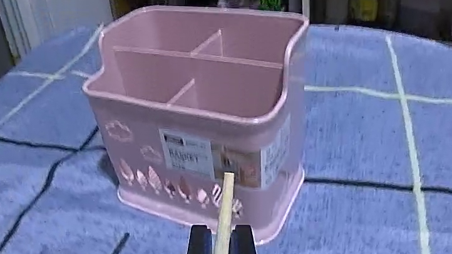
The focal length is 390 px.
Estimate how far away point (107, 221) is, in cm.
30.5
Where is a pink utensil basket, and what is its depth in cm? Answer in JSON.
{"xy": [196, 95], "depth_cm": 27.6}
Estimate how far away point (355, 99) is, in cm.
41.1
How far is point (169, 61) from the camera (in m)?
0.27
